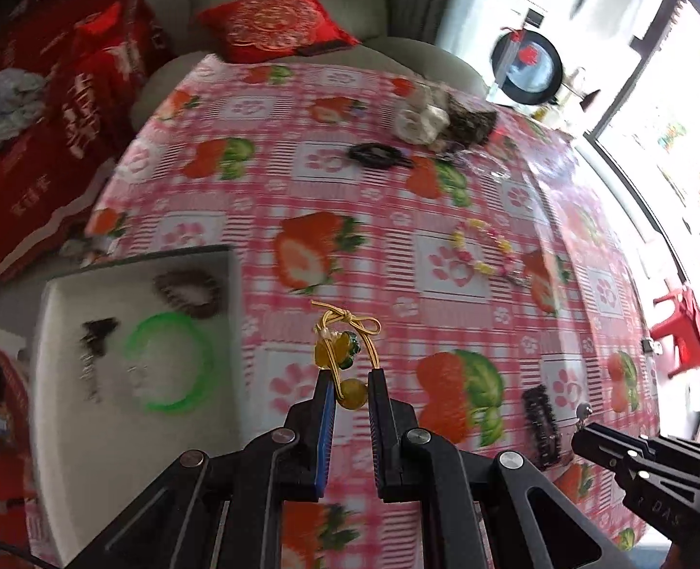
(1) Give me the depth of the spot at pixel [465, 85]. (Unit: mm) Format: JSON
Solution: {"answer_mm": 668}
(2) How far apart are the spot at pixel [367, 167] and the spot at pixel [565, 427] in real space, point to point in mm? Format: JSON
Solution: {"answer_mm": 350}
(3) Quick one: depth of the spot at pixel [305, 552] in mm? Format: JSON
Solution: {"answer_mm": 150}
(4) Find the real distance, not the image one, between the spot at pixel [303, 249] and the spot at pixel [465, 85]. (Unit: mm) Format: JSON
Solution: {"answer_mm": 769}
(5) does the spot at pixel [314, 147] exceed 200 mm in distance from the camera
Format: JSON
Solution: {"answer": true}
